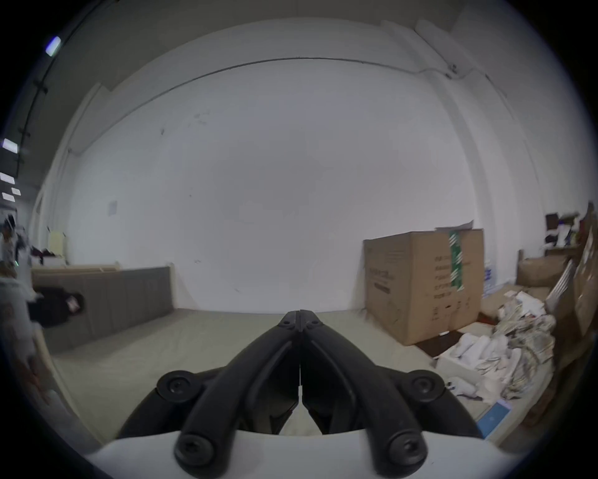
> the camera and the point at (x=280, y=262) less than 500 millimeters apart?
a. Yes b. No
b.
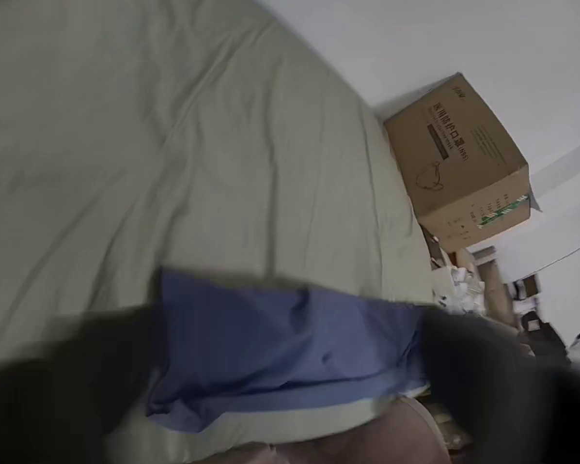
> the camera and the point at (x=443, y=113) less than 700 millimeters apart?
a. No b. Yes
a.
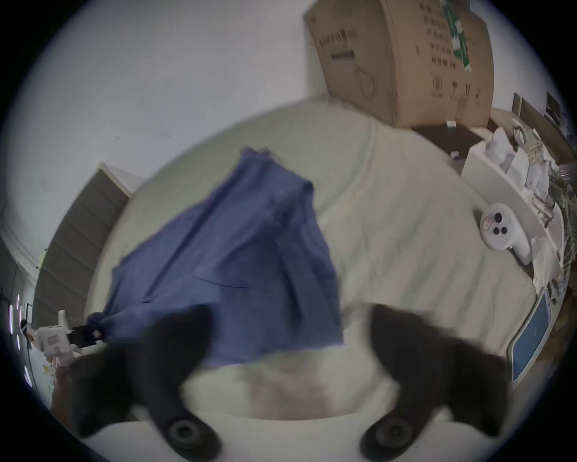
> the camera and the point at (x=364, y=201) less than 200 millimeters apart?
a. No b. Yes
a.
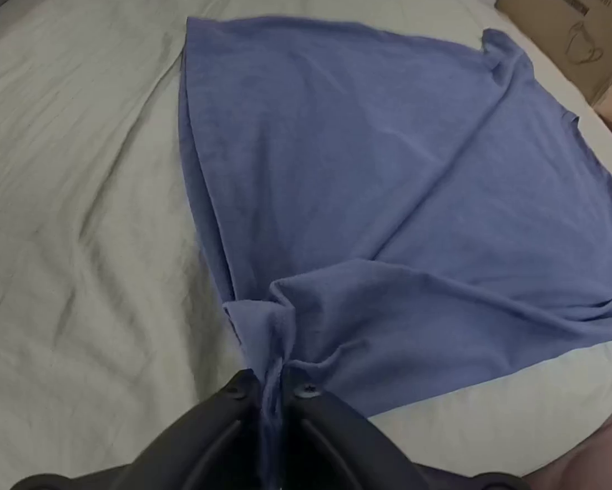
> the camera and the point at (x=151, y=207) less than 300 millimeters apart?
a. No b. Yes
b.
